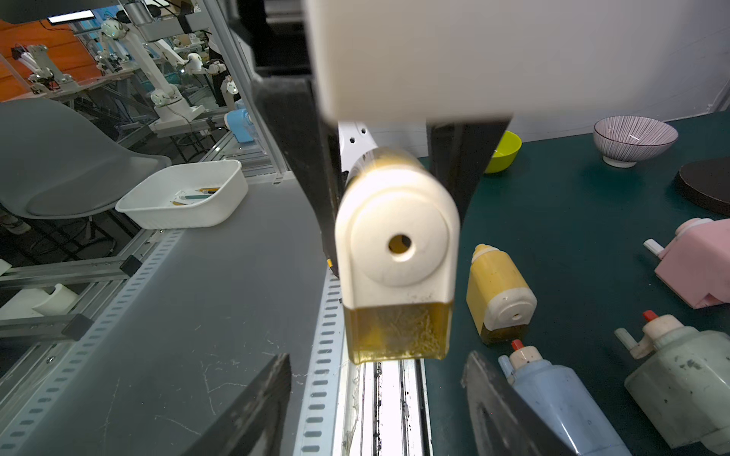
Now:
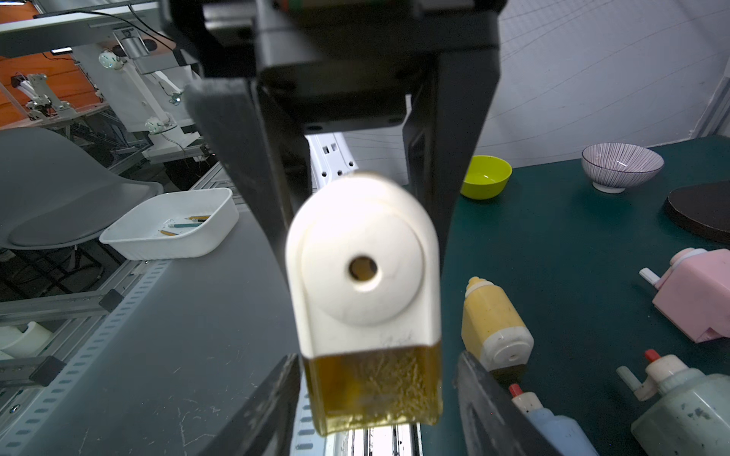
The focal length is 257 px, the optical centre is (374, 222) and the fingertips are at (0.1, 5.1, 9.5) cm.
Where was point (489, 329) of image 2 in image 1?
[494, 290]
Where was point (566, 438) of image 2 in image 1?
[563, 382]
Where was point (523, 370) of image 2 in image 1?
[525, 330]
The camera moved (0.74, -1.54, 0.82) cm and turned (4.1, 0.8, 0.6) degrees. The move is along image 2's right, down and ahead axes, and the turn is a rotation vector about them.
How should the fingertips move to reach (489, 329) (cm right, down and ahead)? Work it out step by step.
Match in image 1: (494, 290)
Lens distortion: small, but non-square pixels can throw off triangulation
Estimated depth ≈ 25.1 cm
Right of the camera ≈ 11.2 cm
Down from the camera ≈ 9.8 cm
From the fingertips = (right, down, depth) − fingertips = (11.2, 9.8, 25.1) − (0.1, 5.1, 9.5) = (11.1, 4.7, 15.6) cm
Between the fingers? no
